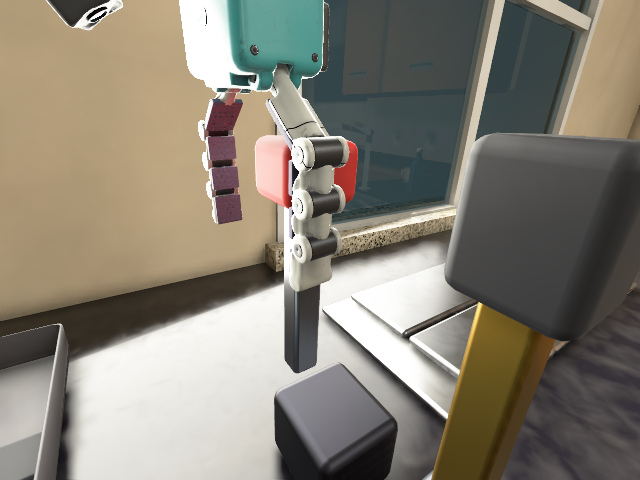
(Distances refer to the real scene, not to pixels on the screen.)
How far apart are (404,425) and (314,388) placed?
0.457ft

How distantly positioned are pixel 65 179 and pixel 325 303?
0.496 meters

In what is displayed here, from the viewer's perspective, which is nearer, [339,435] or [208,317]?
[339,435]

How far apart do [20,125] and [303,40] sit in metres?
0.539

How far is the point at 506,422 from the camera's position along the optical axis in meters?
0.104

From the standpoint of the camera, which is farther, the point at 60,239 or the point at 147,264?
the point at 147,264

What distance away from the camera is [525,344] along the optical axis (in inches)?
3.69

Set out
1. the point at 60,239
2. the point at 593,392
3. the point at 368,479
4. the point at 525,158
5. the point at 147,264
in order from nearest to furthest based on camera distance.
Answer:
the point at 525,158 < the point at 368,479 < the point at 593,392 < the point at 60,239 < the point at 147,264

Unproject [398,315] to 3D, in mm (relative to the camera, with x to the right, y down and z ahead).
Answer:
(136, 130, 537)

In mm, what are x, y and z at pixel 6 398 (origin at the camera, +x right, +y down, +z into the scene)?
(-388, 196, 384)

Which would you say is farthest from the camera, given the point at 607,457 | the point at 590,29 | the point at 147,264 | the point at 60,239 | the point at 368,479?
the point at 590,29

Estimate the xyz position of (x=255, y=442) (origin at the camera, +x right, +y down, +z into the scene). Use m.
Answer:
(-0.072, 0.227, 0.349)

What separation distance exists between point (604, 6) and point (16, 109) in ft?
6.484

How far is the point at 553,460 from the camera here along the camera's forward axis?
344mm

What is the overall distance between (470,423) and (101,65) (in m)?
0.646

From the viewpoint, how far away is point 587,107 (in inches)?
59.40

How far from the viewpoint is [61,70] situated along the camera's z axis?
0.467m

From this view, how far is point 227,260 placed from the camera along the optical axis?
71.9 cm

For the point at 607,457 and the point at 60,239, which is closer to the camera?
the point at 607,457

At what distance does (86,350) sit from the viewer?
47.0cm

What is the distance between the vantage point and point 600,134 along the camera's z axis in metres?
1.711

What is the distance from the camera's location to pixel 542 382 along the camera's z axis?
1.472 feet

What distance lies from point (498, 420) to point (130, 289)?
680 mm
